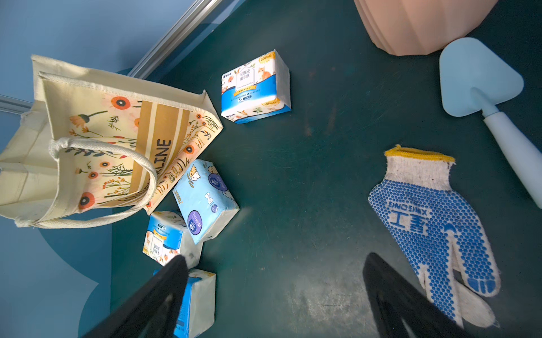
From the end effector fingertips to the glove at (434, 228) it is twenty-five centimetres.
